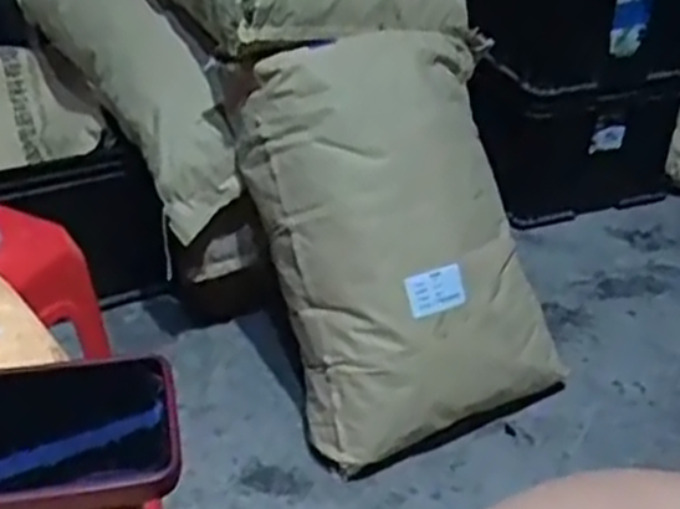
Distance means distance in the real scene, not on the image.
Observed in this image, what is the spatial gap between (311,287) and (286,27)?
38.4 centimetres

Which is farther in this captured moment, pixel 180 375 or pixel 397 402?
pixel 180 375

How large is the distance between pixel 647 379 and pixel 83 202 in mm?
1067

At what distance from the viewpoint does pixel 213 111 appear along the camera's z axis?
5.015ft

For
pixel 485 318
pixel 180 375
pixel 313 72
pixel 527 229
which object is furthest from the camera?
pixel 527 229

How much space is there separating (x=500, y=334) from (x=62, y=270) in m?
0.717

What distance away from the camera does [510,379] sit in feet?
5.087

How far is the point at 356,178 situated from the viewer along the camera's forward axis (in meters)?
1.399

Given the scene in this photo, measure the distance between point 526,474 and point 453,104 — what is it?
59.9 centimetres

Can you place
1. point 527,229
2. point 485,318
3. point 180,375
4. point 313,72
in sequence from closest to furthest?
point 313,72
point 485,318
point 180,375
point 527,229

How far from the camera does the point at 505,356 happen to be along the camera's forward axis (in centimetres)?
154.3

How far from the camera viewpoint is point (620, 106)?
2.053 meters

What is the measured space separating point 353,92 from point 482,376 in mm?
499

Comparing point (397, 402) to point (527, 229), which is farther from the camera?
point (527, 229)

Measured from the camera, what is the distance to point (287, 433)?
1535 millimetres

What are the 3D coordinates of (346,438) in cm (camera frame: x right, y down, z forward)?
(0.9, 27.6, 142.8)

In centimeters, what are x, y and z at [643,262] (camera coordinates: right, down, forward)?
(64.8, 1.7, 201.5)

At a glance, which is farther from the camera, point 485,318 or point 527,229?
point 527,229

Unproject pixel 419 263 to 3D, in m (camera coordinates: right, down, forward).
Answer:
(0.120, 0.014, 1.440)

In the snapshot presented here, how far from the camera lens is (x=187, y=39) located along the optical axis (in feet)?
5.170

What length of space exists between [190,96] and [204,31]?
0.104m

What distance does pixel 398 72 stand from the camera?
4.598 ft

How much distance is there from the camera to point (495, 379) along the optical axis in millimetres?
1533
